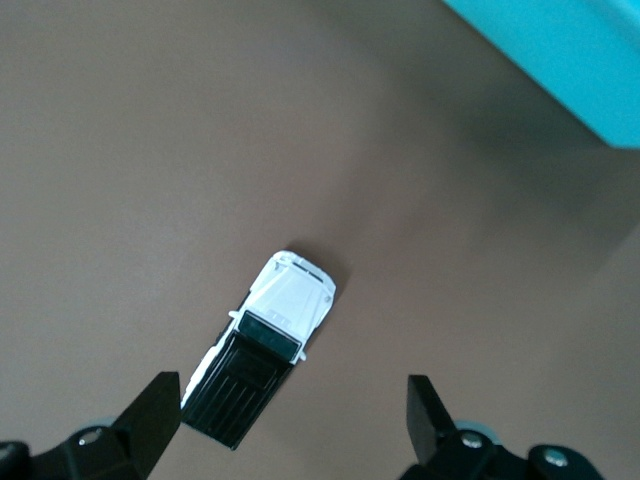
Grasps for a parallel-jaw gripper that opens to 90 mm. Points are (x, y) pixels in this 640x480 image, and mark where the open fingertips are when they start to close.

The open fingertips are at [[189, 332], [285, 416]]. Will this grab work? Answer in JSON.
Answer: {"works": true}

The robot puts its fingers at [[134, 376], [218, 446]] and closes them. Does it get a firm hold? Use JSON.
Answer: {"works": false, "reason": "misses"}

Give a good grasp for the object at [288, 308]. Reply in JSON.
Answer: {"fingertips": [[213, 304], [302, 367]]}

